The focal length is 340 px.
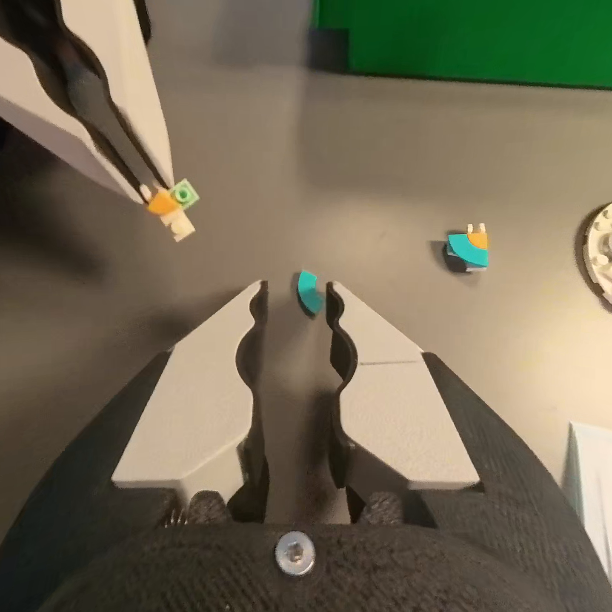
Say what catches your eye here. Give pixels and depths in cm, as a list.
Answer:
- grey table [376, 172]: 18.0 cm

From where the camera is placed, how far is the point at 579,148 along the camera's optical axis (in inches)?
7.14

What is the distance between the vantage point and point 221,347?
9.6 centimetres

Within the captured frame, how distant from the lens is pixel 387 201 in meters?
0.174

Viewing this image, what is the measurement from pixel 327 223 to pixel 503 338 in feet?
0.314

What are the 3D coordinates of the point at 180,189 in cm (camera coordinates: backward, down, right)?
(-12.0, -4.1, -4.4)

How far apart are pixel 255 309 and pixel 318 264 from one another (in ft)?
0.183

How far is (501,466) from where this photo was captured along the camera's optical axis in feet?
0.216

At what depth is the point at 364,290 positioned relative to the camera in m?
0.161

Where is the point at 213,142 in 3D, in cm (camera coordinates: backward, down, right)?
(-18.7, -8.8, -5.0)

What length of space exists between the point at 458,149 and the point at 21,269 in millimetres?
229

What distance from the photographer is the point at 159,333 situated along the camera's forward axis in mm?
156

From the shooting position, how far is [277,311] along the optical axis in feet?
0.519

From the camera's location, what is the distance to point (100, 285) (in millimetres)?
163

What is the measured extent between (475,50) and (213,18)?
0.154m
